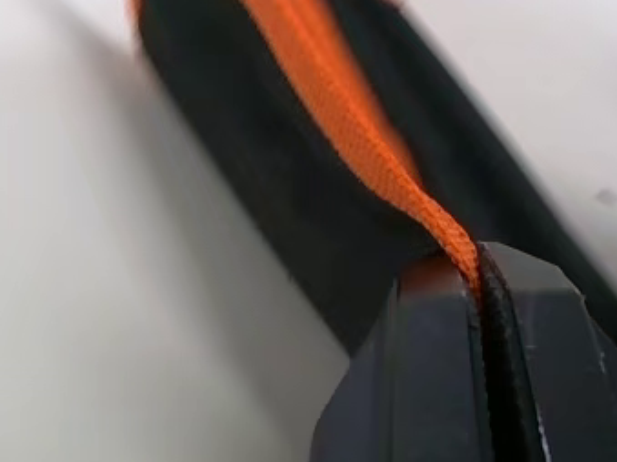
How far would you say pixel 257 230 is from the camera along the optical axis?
171mm

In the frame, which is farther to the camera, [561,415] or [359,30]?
[359,30]

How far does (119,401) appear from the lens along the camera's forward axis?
144 mm

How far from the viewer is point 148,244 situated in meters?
0.166

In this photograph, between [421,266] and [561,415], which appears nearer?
[561,415]

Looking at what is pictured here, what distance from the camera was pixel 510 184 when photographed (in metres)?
0.180

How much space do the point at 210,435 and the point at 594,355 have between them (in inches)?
3.64

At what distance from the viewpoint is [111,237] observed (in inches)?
6.54

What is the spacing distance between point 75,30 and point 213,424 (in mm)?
119

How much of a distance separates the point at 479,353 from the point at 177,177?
123mm

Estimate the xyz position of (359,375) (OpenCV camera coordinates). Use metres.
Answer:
(0.005, 0.014, 0.071)

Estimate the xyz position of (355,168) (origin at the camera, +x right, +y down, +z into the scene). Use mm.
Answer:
(8, -10, 112)

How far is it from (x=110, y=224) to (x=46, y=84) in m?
0.048

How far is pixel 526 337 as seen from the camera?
0.067 metres

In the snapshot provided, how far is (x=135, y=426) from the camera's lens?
14.1cm

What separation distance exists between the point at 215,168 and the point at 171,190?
12 mm

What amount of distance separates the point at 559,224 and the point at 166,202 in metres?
0.095

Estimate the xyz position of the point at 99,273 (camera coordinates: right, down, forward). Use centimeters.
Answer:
(-4.4, 0.9, 16.0)

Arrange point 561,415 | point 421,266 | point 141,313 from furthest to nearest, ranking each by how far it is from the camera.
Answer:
point 141,313 > point 421,266 > point 561,415

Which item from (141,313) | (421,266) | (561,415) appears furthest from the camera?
(141,313)

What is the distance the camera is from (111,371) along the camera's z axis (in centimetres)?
14.8

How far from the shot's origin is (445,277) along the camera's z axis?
7.9 cm

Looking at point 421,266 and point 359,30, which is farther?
point 359,30
